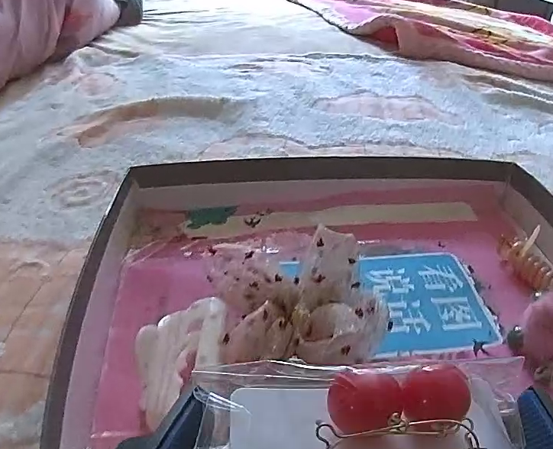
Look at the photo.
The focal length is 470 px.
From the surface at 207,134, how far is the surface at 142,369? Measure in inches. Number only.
12.6

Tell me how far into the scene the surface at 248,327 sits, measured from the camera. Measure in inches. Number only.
8.0

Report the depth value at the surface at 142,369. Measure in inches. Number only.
7.2

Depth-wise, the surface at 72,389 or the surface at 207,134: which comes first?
surface at 72,389

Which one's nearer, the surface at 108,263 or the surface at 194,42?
surface at 108,263

